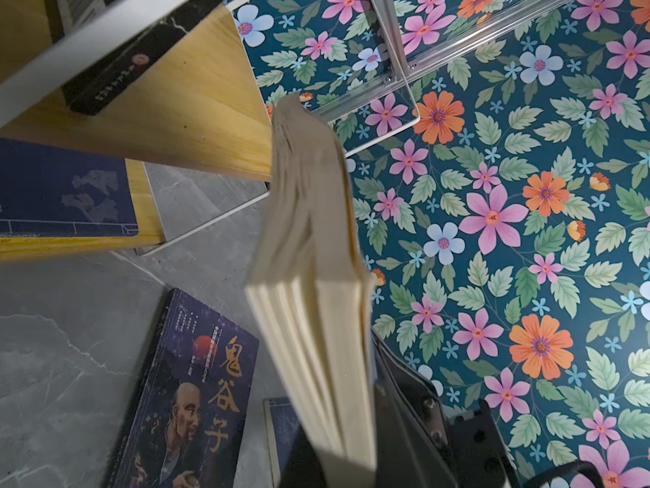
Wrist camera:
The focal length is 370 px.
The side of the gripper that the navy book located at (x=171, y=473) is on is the left.
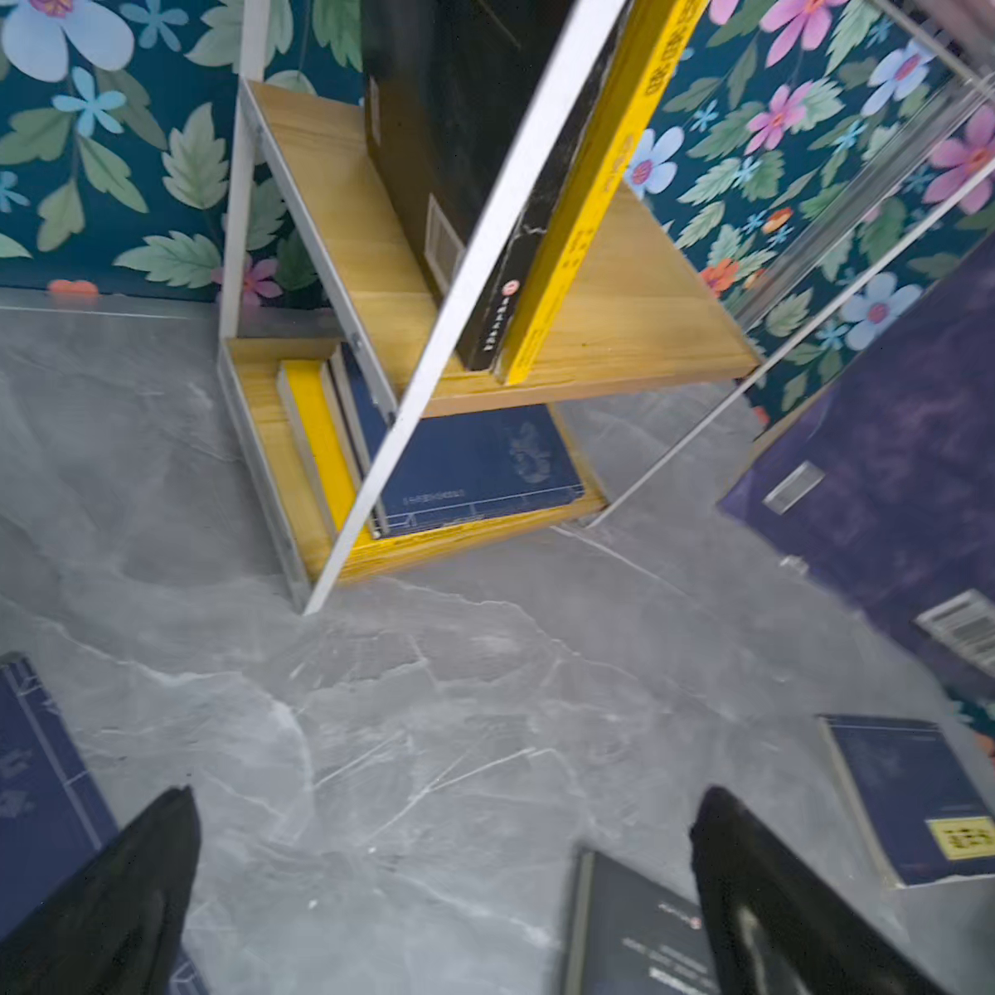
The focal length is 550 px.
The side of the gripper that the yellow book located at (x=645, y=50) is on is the right.
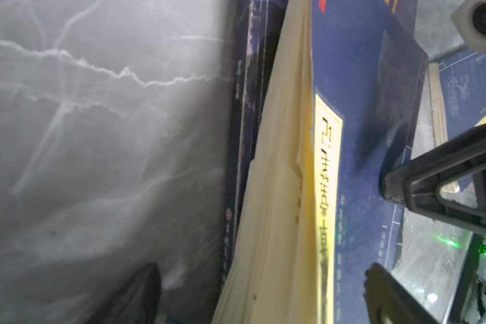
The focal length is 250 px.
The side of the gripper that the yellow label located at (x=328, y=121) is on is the right.
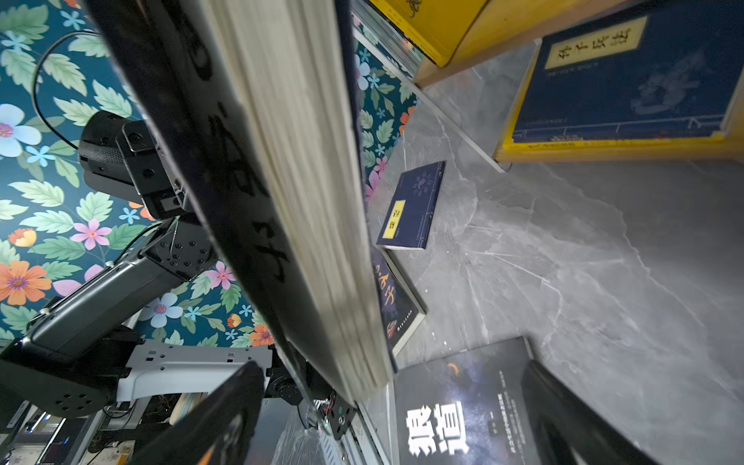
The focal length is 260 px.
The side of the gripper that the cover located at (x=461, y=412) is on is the right.
